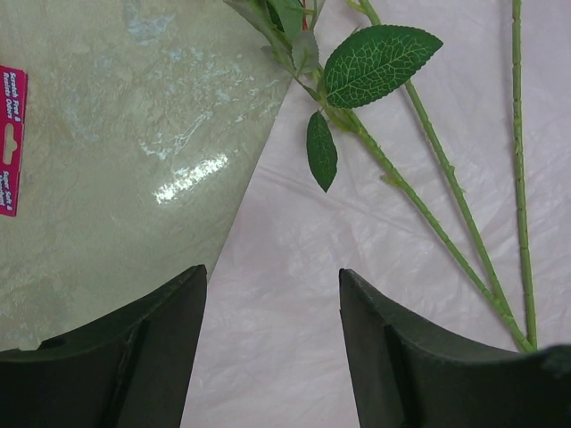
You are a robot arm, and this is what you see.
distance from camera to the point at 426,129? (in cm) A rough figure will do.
approx. 24 centimeters

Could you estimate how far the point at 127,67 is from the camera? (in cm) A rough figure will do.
approx. 23 centimeters

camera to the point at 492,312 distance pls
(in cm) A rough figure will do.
approx. 26 centimeters

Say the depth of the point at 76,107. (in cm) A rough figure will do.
approx. 23 centimeters

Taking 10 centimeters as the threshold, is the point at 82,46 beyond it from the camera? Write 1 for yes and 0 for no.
1

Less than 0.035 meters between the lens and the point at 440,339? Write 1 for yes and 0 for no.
0

